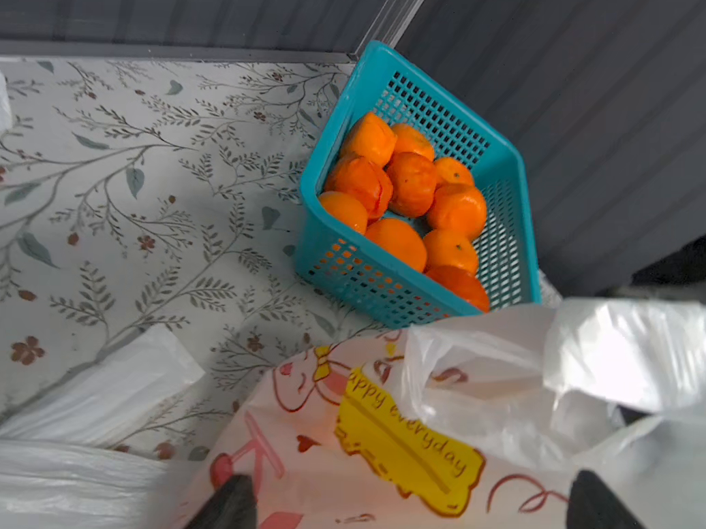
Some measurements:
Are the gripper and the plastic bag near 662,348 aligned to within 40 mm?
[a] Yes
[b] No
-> b
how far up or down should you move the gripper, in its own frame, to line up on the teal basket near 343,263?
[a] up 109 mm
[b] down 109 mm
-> b
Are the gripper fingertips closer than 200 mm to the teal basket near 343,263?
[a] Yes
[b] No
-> b
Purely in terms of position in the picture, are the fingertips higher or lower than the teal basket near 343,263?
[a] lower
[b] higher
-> a
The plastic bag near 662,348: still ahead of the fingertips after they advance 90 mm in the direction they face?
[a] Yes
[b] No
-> b
